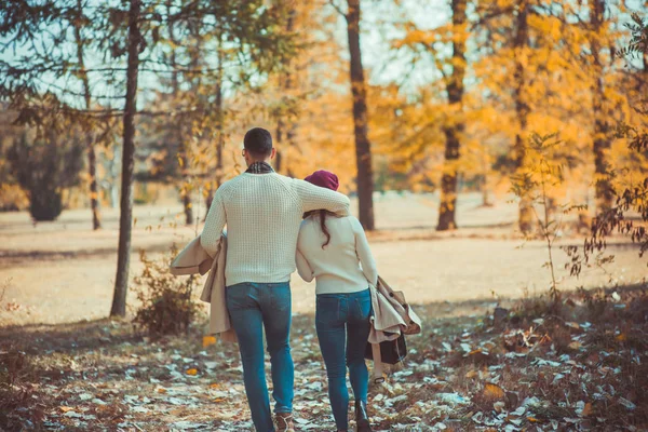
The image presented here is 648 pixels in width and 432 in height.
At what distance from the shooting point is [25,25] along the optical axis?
7422mm

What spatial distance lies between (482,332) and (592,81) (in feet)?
32.4

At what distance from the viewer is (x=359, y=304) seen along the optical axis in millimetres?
3990

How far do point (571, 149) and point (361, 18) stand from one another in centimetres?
821

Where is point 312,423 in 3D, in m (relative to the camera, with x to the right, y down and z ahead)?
(-0.09, 1.64, 4.80)

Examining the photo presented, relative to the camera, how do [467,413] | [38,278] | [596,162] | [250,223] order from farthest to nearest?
[596,162] → [38,278] → [467,413] → [250,223]

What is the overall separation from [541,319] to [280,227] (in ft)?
12.9

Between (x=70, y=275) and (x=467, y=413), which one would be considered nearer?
(x=467, y=413)

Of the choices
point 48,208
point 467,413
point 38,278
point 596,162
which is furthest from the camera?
point 48,208

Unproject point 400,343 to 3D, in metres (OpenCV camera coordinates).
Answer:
(0.55, 0.92, 4.39)

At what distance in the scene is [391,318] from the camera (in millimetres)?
4062

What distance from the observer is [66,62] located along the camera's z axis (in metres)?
7.91

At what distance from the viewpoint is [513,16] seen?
64.3 ft

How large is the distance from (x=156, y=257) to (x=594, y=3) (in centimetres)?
1250

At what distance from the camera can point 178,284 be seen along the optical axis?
7.75 meters

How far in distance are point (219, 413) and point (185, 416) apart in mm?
291

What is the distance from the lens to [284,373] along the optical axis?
3918 mm

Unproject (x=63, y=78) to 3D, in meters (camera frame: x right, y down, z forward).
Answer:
(-3.41, -1.80, 7.99)

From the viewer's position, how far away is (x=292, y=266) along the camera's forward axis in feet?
12.9

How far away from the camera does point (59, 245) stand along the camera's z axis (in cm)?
2062

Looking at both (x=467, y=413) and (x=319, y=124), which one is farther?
(x=319, y=124)

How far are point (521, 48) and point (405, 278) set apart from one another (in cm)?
975

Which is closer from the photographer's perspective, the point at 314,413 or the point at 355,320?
the point at 355,320
